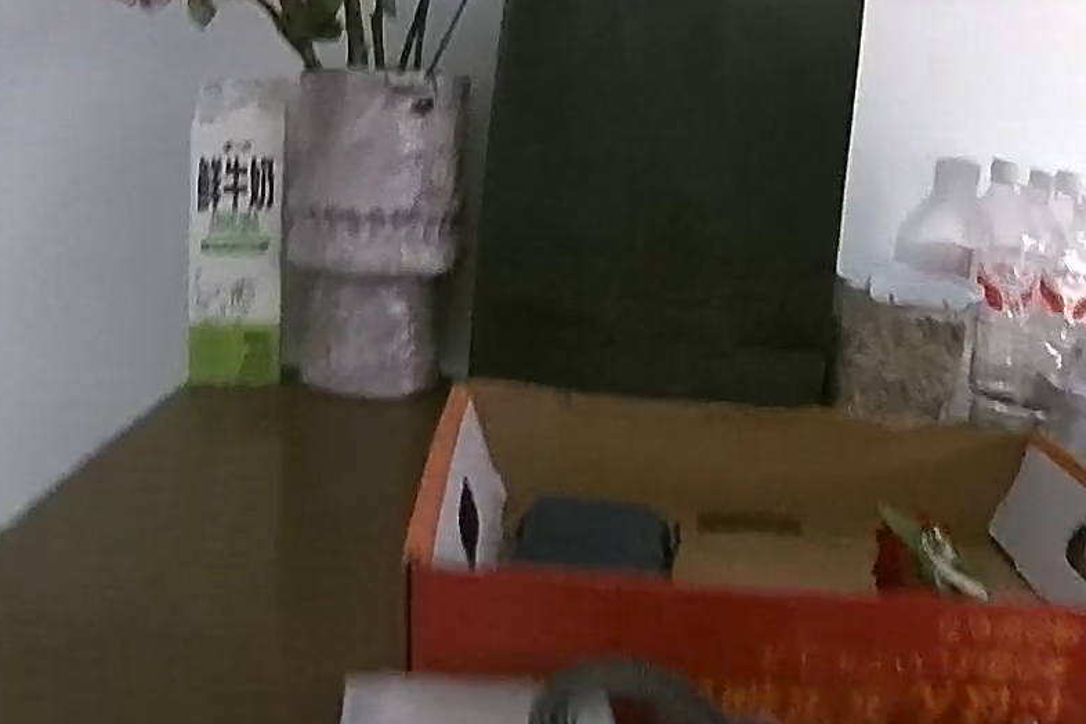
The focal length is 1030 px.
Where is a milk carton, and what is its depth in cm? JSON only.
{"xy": [238, 238], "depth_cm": 72.0}
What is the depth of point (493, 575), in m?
0.330
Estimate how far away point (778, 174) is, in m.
0.685
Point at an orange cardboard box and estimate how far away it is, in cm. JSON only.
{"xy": [808, 661], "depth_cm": 34.6}
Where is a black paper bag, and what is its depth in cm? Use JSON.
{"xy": [663, 196], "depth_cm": 69.5}
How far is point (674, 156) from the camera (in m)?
0.686
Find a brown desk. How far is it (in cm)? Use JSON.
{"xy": [159, 583], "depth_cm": 45.5}
